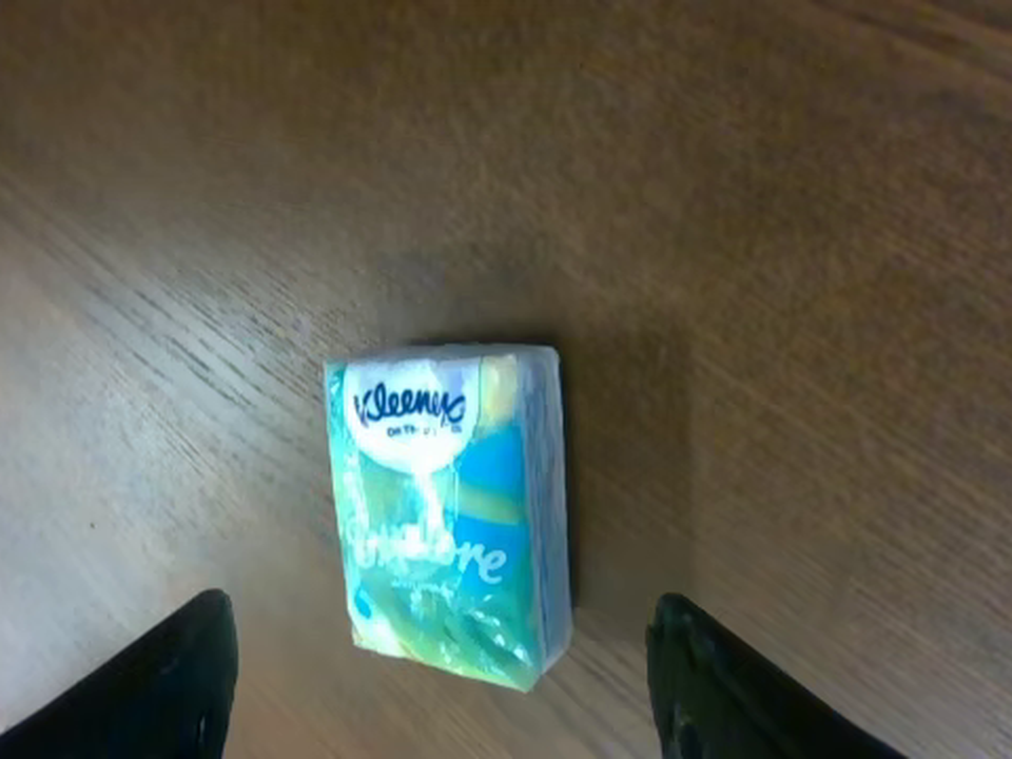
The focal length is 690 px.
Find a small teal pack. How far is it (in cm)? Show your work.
Position in the image: (441, 412)
Edges: (441, 346), (456, 673)
Apparent size = √((456 - 441)² + (673 - 346)²) = 327 px
Actual size ≈ 7.3 cm
Distance from the camera = focal length · actual size / apparent size = 690 · 7.3 / 327 = 15.4 cm
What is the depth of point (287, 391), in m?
0.206
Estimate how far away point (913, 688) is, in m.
0.135
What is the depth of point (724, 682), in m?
0.070
